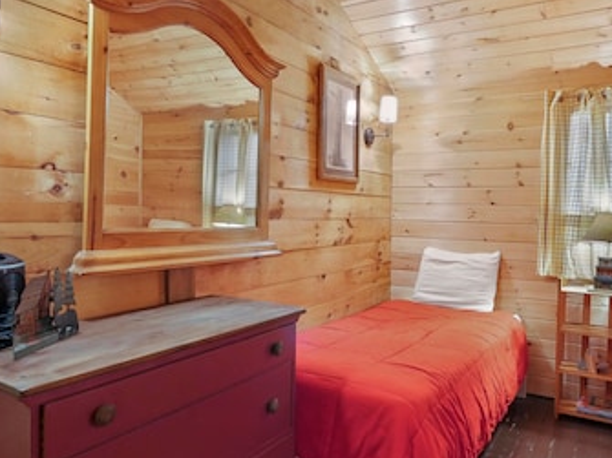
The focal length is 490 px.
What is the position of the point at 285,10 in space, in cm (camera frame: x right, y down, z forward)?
(-9, -106, 236)

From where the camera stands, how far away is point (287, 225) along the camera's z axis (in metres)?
2.44

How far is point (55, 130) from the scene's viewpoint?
151cm

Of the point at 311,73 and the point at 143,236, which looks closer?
the point at 143,236

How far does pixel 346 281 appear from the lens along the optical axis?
2.94m

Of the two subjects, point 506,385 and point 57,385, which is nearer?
point 57,385

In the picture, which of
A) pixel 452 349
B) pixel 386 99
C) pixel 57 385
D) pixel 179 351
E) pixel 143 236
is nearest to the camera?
pixel 57 385

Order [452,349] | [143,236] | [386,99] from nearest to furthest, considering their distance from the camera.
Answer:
1. [143,236]
2. [452,349]
3. [386,99]

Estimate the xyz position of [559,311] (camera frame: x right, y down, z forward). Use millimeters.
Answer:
(1430, 459, 2646)

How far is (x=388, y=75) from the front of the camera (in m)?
3.28

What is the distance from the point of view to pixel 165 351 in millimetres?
1275

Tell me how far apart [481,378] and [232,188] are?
51.1 inches

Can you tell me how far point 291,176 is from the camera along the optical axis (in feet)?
8.03

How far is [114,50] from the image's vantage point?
1.58 meters

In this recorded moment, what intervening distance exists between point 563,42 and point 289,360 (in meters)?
2.33

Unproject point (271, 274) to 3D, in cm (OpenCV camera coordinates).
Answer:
(-15, 21, 234)

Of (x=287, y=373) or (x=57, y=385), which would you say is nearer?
(x=57, y=385)

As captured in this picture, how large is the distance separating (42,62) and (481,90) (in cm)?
256

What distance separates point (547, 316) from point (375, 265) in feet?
3.70

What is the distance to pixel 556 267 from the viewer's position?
290 centimetres

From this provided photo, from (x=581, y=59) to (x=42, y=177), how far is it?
280 centimetres

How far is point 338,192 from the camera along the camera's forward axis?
283cm

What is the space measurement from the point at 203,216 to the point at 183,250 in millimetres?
173
